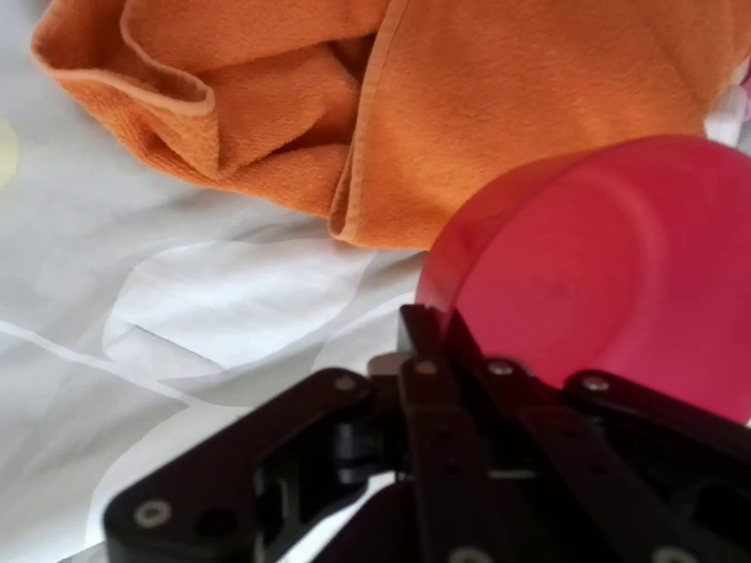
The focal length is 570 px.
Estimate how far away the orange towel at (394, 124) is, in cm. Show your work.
Real span ≈ 28.7 cm
Endpoints: (103, 124), (702, 124)
Span in pixels = 702 - 103 = 599 px
Distance = focal length * real span / span in pixels = 570 * 28.7 / 599 = 27.3 cm
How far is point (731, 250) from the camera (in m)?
0.178
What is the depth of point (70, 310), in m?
0.301
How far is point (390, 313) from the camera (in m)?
0.378
